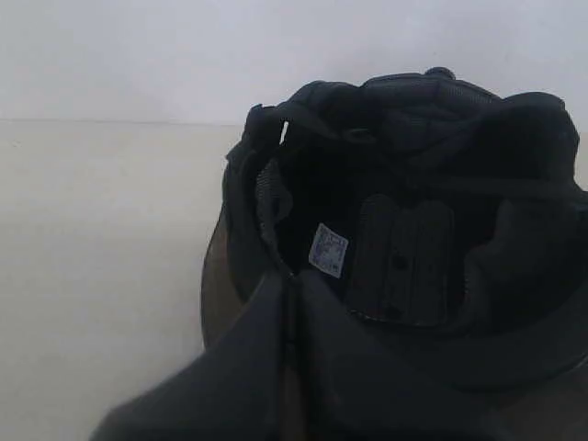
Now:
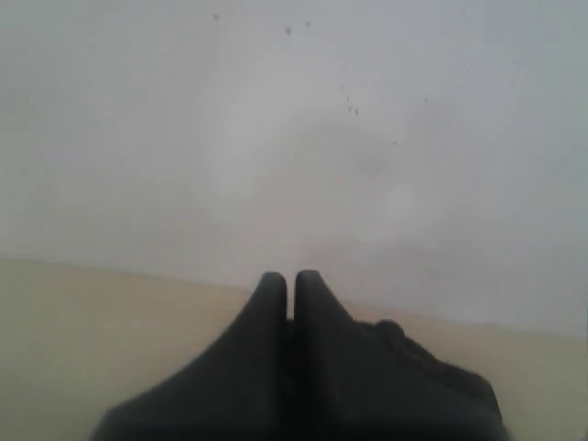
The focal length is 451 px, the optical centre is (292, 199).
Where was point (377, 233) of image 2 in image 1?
[416, 41]
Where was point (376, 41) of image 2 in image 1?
out of view
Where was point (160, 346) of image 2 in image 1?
[199, 177]
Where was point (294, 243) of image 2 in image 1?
[325, 66]
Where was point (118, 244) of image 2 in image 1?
[139, 93]
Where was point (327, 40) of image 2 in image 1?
out of view
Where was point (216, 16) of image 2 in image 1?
out of view
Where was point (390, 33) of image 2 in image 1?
out of view
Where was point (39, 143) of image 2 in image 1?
out of view
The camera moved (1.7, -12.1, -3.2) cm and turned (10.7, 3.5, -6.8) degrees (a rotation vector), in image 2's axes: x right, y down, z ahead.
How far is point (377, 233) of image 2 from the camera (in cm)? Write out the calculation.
Match in image 1: (416, 41)
Lens distortion: small
With the camera's turn undone = (416, 41) rotated by (-10.7, -3.5, 6.8) degrees = (394, 145)
Shift in y = 145 - 233 = -88 px
Pixels from centre = 145 - 199 = -54 px
Depth = (focal length × move down - pixels from centre × move ahead) / shift = (451 × (-12.1) - (-54) × (-3.2)) / (-88) = (-5457.1 - 172.8) / (-88) = -5629.9 / (-88) = 64.0 cm
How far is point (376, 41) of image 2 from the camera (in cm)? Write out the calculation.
Match in image 1: out of view, so can't triangulate
Depth by eye ≈ 50.3 cm
